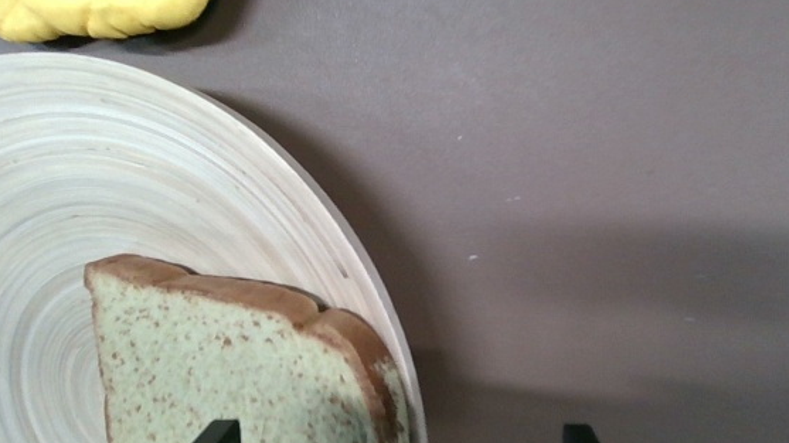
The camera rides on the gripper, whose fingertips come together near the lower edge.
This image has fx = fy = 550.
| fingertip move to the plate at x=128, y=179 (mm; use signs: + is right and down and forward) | (-116, -76, 66) |
